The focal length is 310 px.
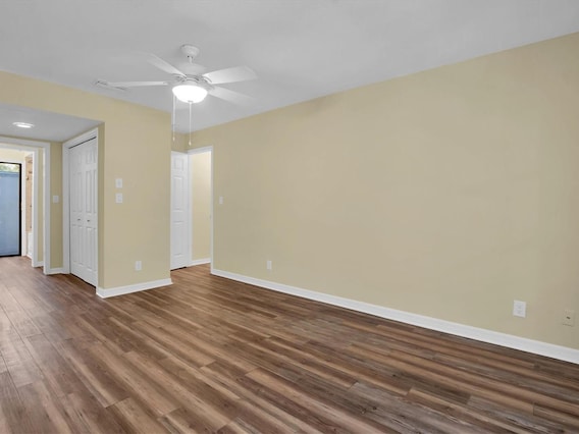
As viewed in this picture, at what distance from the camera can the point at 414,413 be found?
176 centimetres

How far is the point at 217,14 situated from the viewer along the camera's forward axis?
2.12m

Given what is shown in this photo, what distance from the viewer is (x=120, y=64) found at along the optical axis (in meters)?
2.84

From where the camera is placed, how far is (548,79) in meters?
2.39

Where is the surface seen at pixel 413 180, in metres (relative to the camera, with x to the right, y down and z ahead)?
(1.23, -0.36, 3.06)

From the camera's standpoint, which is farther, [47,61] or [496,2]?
[47,61]

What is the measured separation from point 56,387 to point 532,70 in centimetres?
411

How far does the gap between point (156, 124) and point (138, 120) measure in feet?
0.81

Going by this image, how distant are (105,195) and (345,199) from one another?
2.92 metres

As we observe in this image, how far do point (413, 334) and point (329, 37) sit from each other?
8.63ft

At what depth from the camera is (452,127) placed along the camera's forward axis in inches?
111

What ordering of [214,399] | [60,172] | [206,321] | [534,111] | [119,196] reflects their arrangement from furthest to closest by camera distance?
[60,172] > [119,196] > [206,321] > [534,111] > [214,399]

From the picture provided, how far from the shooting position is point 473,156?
272cm

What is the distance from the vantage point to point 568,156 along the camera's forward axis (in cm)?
233

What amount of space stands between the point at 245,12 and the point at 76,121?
2857 mm

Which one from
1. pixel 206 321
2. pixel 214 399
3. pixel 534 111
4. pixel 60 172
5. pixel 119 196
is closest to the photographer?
pixel 214 399

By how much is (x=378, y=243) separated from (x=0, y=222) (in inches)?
315

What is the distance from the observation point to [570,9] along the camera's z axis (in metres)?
2.03

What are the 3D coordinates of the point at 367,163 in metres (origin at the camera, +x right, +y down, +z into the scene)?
(0.85, -0.58, 3.38)

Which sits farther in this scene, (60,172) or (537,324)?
(60,172)

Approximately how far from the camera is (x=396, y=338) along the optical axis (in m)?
2.73

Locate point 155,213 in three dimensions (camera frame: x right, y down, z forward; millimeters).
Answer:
(-1858, -50, 4338)

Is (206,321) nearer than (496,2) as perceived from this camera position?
No
